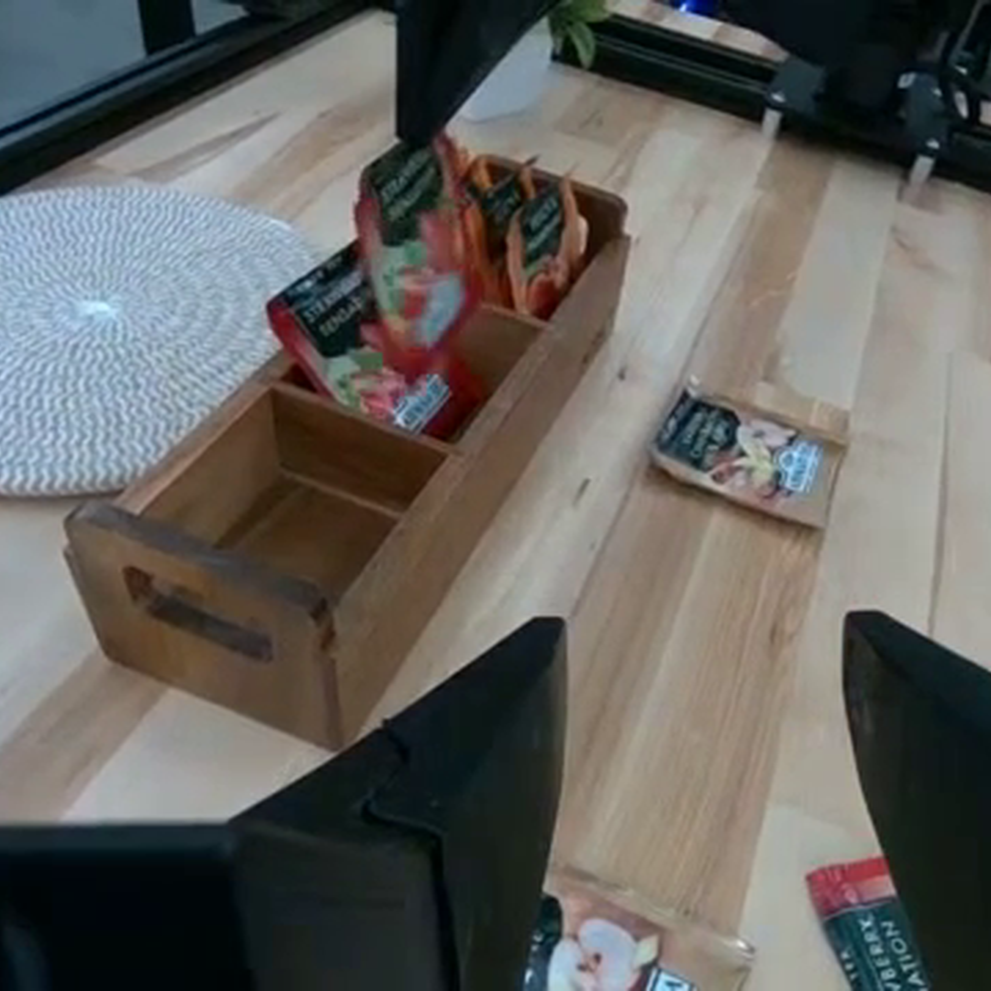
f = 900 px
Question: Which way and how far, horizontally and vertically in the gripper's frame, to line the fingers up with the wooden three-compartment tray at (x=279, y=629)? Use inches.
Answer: 4 inches to the left; 2 inches down

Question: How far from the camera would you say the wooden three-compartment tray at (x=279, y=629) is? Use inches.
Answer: 9 inches

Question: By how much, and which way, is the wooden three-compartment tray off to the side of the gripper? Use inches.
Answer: 4 inches to the left

